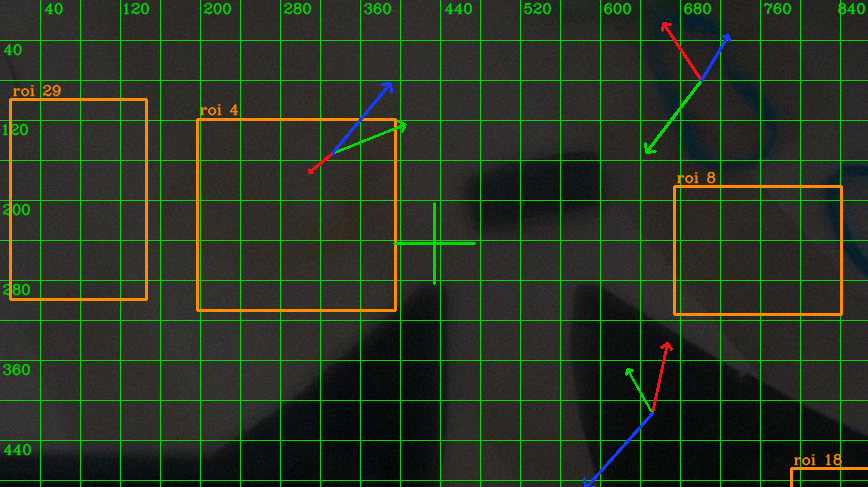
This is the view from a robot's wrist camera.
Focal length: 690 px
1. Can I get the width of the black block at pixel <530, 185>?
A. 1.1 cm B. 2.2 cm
B
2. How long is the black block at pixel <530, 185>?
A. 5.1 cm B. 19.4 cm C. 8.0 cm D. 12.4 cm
A
